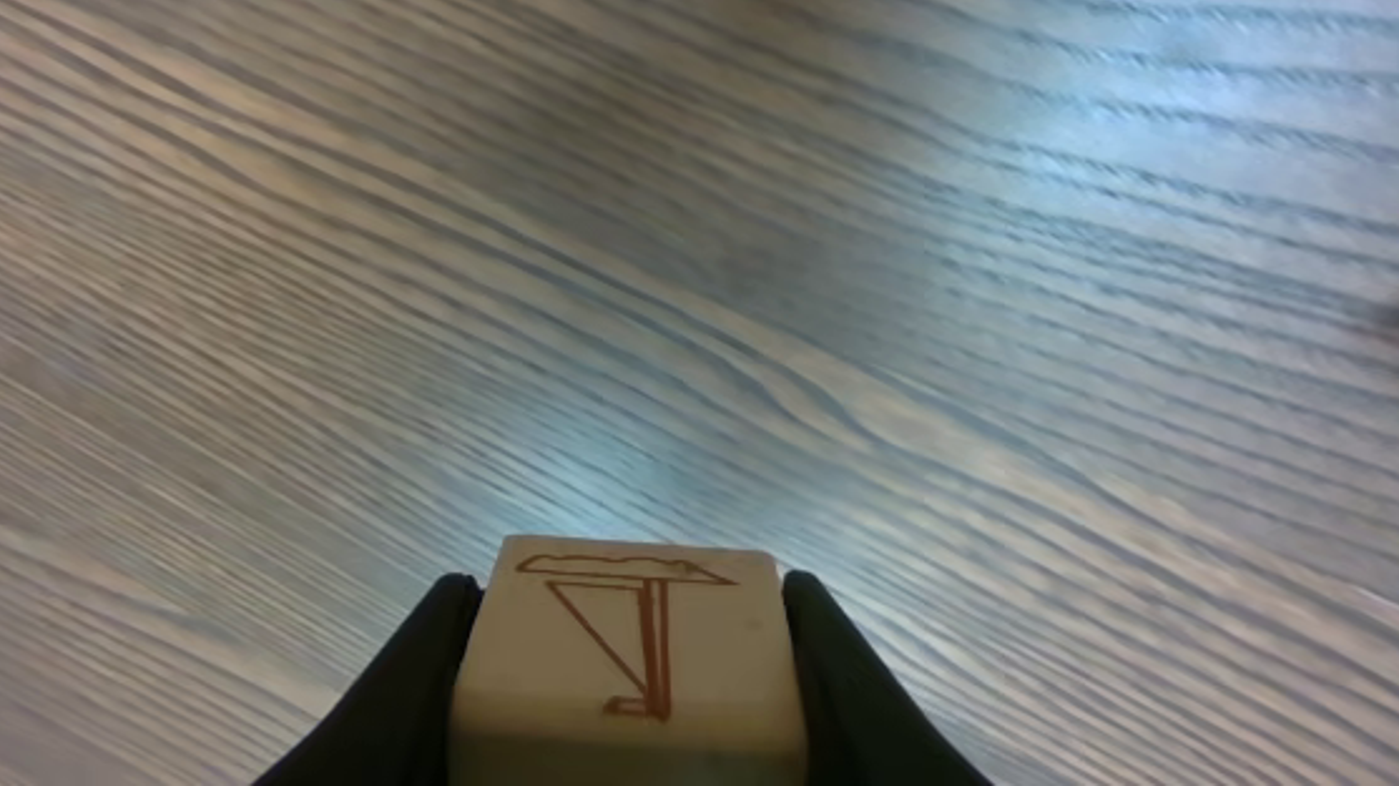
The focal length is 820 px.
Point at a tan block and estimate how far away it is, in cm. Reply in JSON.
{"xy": [629, 686], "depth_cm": 7.3}
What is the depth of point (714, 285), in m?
0.174
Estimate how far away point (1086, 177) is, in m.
0.150
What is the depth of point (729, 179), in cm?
16.6
